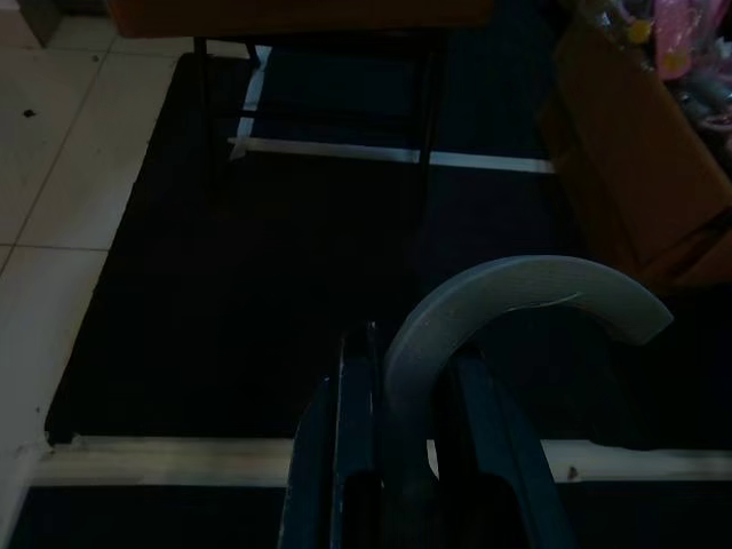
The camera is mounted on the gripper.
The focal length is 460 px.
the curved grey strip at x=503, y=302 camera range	7.9 cm
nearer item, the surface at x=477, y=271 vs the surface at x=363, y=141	The surface at x=477, y=271
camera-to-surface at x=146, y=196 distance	87.7 cm
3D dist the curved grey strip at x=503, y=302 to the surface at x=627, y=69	77.4 cm
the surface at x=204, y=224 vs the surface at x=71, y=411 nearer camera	The surface at x=71, y=411
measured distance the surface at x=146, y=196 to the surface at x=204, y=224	13.3 cm
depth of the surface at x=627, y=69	69.1 cm
